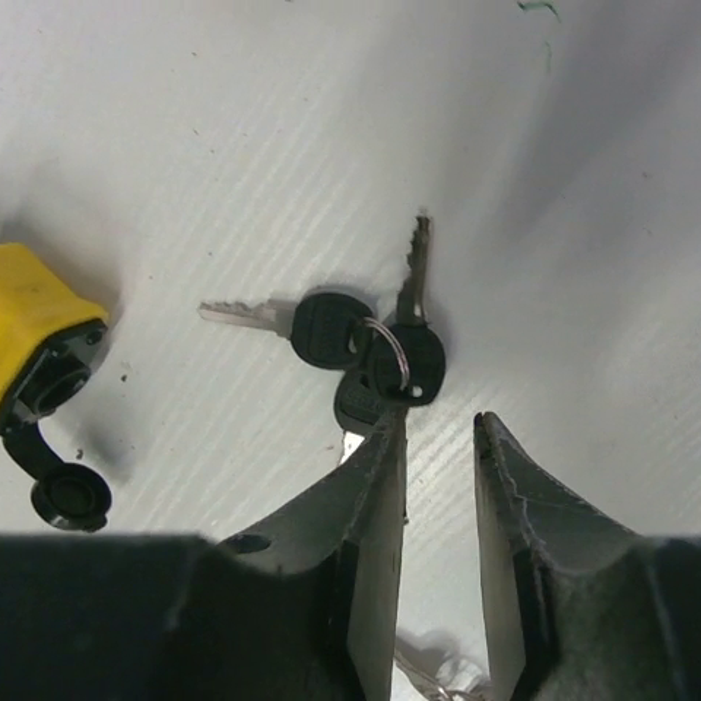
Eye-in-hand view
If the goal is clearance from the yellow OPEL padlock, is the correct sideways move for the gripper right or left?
Right

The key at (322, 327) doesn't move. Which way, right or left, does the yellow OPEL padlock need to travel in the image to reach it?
Right

